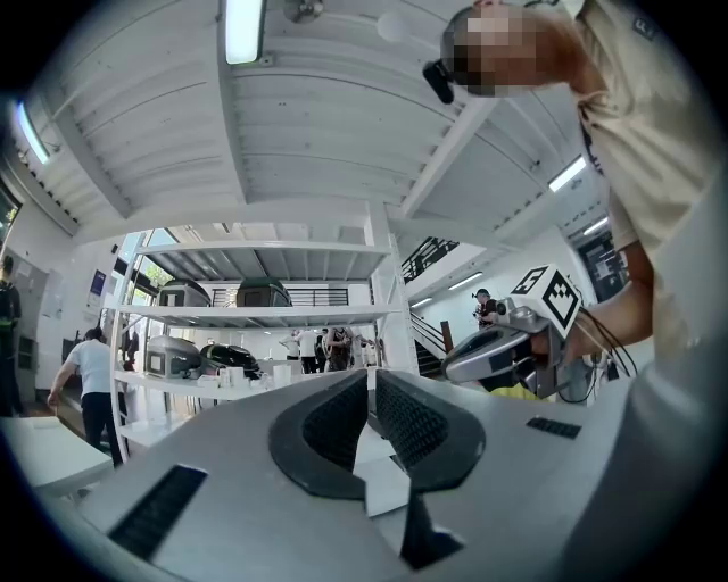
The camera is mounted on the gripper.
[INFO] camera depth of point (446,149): 127.4 centimetres
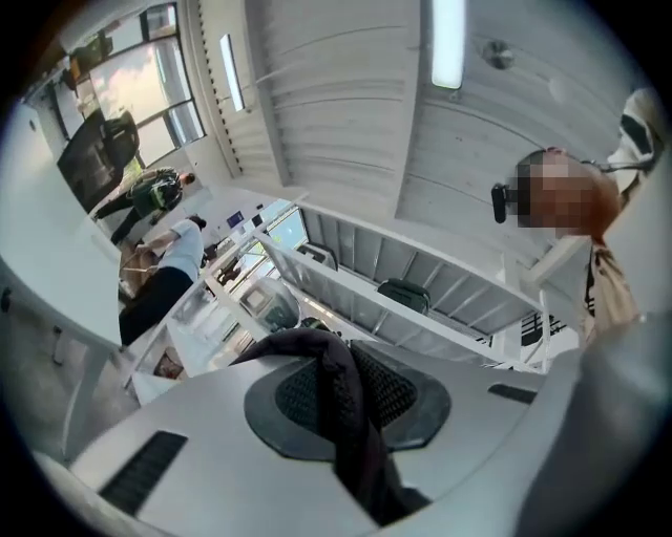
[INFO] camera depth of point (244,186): 311.0 centimetres
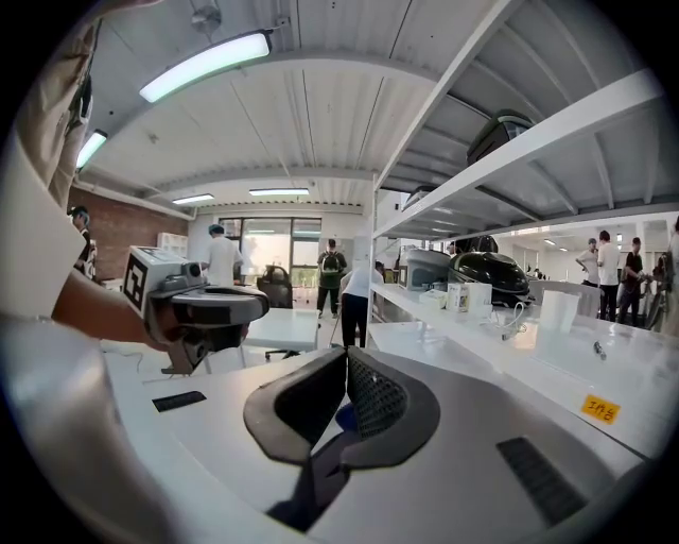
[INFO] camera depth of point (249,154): 207.8 centimetres
